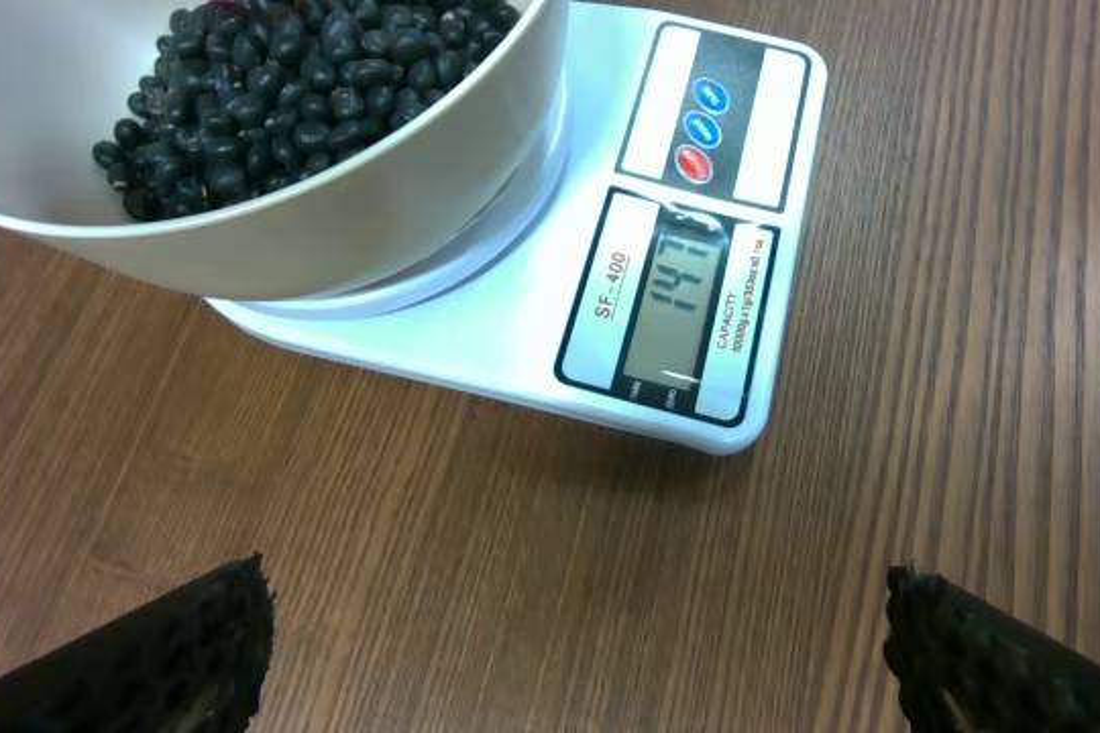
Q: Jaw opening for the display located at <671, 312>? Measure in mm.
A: 20
